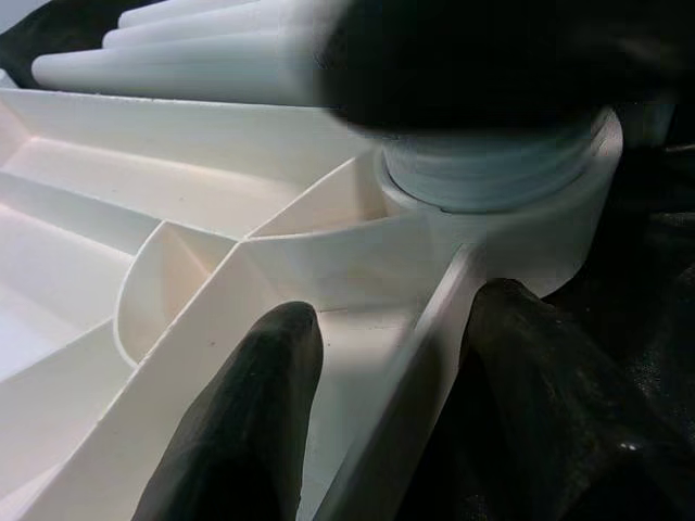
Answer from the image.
Prompt: what is distance between the spot at (408, 239) and the corner socket near (508, 204)
Use cm. Tell me briefly.
Response: The real-world distance between the spot at (408, 239) and the corner socket near (508, 204) is approximately 2.5cm.

Prompt: What depth would a depth sensor at the camera report for the corner socket near (508, 204) (cm)? Tell me briefly.
Response: The camera is separated from the corner socket near (508, 204) by 9.2cm.

Prompt: How far back from the lens is the spot at (111, 423) (cm)? Tell me briefly.
Response: The spot at (111, 423) appears at a camera distance of 10.0cm.

Prompt: distance from camera to the spot at (520, 245) (cm)? Tell me briefly.
Response: The distance from the camera to the spot at (520, 245) is 9.8cm.

Prompt: What's the distance to the spot at (660, 328) from the camera position (cm)? Tell me briefly.
Response: The camera is separated from the spot at (660, 328) by 10.2cm.

Prompt: Say whether the spot at (661, 334) sits closer to the lens than the spot at (166, 227) does.
Response: Yes.

